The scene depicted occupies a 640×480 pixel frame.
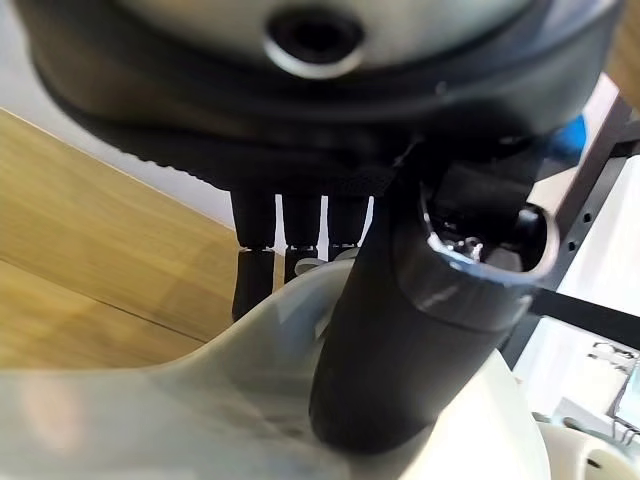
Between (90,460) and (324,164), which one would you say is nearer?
(324,164)

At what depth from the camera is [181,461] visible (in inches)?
4.64

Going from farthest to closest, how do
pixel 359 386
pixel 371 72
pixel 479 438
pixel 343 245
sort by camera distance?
pixel 343 245 > pixel 479 438 > pixel 359 386 > pixel 371 72

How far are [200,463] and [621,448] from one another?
192 millimetres

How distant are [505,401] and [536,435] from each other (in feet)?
0.05

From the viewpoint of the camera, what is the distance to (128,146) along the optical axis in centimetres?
6.3

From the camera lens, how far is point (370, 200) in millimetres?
152

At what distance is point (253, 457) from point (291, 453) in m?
0.02

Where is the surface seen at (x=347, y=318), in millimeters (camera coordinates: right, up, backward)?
(3, -15, -66)

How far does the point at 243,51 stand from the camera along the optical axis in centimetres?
4.4

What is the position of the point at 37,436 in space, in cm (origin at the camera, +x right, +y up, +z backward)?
(-10.4, -6.5, -10.4)

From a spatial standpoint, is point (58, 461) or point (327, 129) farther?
point (58, 461)

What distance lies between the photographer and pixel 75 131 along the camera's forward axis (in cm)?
20.5

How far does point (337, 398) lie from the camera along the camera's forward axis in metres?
0.08

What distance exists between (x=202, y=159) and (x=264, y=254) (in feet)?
0.33

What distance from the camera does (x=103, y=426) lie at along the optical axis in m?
0.12

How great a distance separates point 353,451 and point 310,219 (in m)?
0.09

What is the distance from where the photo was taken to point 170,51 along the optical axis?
0.145 feet

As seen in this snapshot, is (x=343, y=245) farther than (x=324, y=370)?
Yes

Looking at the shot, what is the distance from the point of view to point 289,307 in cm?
10.9

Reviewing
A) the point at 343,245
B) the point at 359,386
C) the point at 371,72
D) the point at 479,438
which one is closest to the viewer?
the point at 371,72

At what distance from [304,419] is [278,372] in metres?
0.02

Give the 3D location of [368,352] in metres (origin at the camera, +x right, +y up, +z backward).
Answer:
(0.007, -0.021, -0.063)
